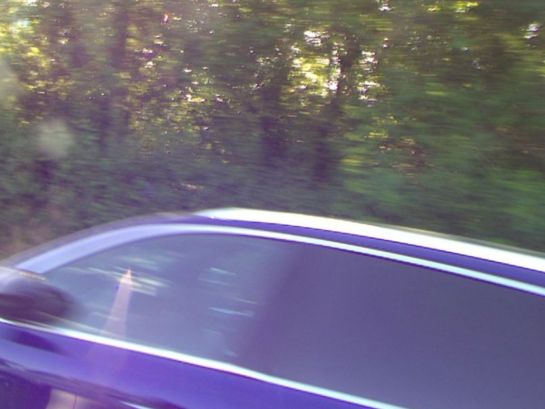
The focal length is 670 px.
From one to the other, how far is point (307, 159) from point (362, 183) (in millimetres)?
765

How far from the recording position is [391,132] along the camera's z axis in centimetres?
571

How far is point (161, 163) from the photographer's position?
6.69 meters

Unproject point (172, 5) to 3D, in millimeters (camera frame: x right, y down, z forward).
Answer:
(-923, -1797, 6142)

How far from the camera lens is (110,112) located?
7643 mm

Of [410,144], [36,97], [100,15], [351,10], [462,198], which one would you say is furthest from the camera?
[36,97]

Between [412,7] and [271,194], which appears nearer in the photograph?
[412,7]

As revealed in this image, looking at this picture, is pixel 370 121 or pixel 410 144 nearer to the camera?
pixel 370 121

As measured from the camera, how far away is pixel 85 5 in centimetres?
597

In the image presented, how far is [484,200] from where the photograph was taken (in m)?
5.61

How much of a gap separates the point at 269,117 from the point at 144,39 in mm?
1648

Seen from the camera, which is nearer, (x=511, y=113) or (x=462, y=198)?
(x=462, y=198)

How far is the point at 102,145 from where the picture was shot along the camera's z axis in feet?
26.2

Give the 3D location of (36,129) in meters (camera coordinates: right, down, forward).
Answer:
(-2.61, -0.79, 7.10)

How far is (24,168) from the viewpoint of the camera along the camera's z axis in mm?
7233

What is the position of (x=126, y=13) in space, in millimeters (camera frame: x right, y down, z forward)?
(-1418, -1805, 6359)

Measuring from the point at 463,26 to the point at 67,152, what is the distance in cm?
391

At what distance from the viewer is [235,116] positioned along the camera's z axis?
24.6ft

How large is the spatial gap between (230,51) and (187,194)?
1.49m

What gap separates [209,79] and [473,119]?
244 cm

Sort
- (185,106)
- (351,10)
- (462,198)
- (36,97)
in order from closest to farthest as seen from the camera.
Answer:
1. (351,10)
2. (462,198)
3. (185,106)
4. (36,97)

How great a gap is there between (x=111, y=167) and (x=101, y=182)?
292 millimetres

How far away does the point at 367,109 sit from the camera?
619 cm
